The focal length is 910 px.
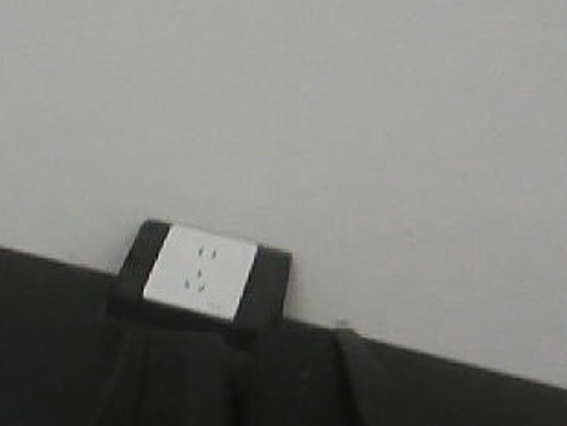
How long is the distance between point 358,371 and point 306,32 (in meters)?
0.72

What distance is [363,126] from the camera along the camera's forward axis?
0.82 meters

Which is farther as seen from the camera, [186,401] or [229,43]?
[229,43]

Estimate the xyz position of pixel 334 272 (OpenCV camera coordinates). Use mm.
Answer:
(48, 55, 859)

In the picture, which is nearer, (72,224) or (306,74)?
(306,74)

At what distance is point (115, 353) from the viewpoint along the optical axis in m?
0.75

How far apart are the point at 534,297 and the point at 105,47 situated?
1.488 feet

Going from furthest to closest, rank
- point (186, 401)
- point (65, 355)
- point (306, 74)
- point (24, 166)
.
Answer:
point (24, 166), point (306, 74), point (65, 355), point (186, 401)

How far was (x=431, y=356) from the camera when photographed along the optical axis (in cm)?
85.6

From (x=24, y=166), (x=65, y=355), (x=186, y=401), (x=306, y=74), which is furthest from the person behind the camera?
(x=24, y=166)

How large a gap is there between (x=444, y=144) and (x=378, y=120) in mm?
62

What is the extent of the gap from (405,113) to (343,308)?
196mm

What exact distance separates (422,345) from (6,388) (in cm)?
38.1

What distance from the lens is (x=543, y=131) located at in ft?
2.59

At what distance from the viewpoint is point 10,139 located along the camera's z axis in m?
0.89

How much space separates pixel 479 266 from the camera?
0.83 metres

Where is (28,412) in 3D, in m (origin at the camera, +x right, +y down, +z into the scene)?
(-0.184, 0.144, 0.662)

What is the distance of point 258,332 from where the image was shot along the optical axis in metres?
0.75

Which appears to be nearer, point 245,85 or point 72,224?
point 245,85

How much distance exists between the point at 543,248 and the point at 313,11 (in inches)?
11.41

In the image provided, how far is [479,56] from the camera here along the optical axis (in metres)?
0.78

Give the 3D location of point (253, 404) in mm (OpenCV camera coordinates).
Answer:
(-3, 20, 98)

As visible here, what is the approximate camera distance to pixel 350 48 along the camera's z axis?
2.624 feet
